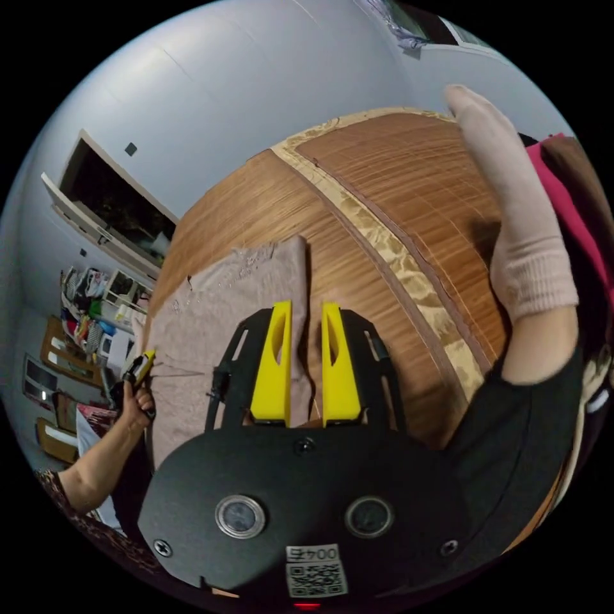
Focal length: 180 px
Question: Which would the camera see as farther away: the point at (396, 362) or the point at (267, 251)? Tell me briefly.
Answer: The point at (267, 251) is farther.

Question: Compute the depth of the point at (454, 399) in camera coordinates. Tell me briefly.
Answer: 13.8 centimetres or so.

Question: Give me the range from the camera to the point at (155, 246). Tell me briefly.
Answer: 241.4 centimetres from the camera.

